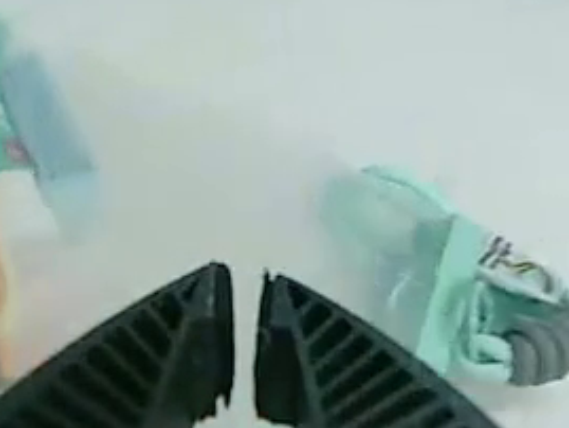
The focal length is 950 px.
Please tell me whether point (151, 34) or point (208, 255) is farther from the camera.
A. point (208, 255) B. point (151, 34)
B
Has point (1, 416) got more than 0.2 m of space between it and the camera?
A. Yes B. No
B
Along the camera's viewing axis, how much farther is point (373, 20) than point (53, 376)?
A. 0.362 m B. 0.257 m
B
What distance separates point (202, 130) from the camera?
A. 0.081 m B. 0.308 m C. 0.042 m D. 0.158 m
B
